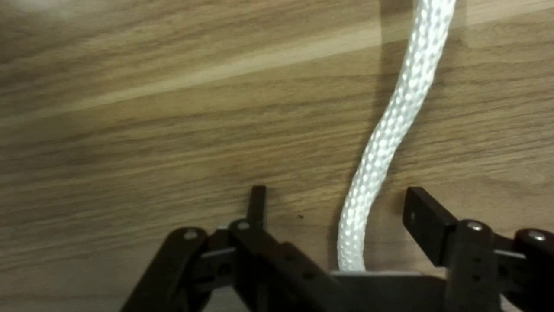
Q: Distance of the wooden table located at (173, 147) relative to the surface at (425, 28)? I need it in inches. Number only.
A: 4.8
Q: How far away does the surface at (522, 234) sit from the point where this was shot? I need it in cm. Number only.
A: 11.3
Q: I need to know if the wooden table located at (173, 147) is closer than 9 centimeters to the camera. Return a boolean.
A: false
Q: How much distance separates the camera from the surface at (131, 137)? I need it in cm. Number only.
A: 15.3
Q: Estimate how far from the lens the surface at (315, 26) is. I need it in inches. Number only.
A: 5.5
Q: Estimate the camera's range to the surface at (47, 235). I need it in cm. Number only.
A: 16.8
